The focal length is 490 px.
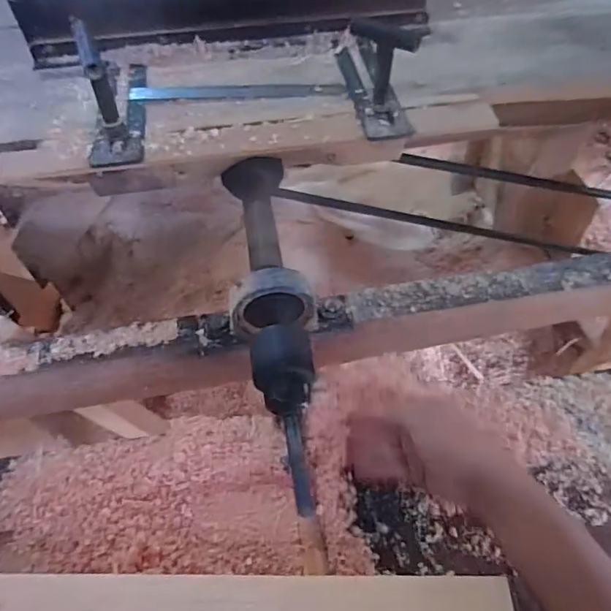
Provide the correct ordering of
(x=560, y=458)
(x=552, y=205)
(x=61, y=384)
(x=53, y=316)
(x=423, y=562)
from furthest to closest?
(x=53, y=316) > (x=552, y=205) > (x=61, y=384) > (x=560, y=458) > (x=423, y=562)

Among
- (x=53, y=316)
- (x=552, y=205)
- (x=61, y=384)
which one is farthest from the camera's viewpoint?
(x=53, y=316)

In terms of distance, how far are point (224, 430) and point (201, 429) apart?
0.02 m

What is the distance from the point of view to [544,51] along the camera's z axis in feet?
2.48

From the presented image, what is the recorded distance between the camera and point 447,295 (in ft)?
1.93

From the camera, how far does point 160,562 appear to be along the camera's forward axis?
0.42m

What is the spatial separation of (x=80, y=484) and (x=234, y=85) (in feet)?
1.76

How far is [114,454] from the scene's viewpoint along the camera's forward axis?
1.589 ft

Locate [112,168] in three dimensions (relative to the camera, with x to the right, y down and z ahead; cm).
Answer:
(-23.3, -16.6, 58.9)

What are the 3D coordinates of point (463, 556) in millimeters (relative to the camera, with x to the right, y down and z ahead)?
(141, 224, 433)

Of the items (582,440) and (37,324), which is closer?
(582,440)

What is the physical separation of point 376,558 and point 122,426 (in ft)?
1.64

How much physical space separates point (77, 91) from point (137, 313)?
450 millimetres

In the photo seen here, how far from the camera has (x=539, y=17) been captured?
0.79m

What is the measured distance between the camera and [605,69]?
728 mm

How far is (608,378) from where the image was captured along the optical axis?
537 mm

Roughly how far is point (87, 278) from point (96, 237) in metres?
0.12

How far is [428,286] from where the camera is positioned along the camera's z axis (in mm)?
595

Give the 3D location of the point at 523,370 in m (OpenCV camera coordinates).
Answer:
(0.524, 0.155, 1.168)

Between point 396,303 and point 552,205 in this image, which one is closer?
point 396,303

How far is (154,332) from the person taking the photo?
56.0cm

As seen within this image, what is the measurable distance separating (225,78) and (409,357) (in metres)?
0.72

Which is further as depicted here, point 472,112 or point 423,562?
point 472,112
